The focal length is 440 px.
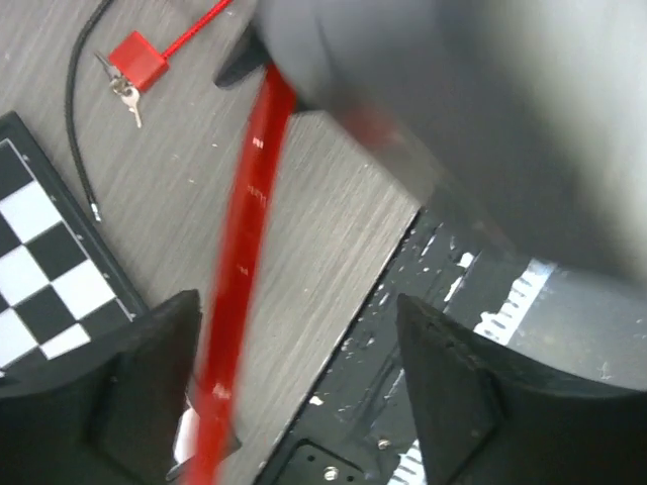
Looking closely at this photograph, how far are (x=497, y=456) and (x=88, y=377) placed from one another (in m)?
0.066

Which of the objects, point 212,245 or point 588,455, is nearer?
point 588,455

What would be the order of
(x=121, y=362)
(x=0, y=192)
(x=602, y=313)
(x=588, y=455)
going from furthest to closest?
(x=602, y=313), (x=0, y=192), (x=121, y=362), (x=588, y=455)

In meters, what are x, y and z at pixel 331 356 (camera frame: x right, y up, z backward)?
(0.006, -0.098, -0.377)

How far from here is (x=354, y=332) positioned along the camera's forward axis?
376 mm

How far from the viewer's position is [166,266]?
0.353 metres

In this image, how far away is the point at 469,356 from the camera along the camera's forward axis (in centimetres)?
8.7

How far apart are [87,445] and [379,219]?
321 millimetres

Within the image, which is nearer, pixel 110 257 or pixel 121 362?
pixel 121 362

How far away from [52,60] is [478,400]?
389mm

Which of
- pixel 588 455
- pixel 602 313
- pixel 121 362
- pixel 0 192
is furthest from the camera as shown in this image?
pixel 602 313

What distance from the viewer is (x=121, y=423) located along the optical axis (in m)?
0.076

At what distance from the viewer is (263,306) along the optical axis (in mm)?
365

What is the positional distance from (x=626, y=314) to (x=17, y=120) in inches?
20.85

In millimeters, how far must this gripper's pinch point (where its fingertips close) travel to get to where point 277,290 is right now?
220

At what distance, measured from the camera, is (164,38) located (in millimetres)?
338

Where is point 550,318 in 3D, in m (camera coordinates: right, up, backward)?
(0.200, -0.067, -0.393)

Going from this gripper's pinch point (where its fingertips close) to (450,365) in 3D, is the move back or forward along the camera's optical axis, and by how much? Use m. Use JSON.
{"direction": "back", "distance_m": 0.062}

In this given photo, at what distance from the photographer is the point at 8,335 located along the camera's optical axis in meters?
0.325

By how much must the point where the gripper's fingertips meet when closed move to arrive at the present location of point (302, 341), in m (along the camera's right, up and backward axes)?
(-0.008, -0.065, -0.223)

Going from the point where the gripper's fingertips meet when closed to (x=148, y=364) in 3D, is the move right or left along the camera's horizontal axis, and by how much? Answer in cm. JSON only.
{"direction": "left", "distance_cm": 2.7}

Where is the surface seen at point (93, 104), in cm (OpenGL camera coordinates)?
(-18.2, 10.9, -33.6)

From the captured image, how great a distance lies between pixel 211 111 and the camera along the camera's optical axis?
347mm

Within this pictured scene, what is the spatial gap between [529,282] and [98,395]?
1.266ft

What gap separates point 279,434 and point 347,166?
238 mm

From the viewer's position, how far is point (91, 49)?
0.333 m

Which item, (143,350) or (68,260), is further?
(68,260)
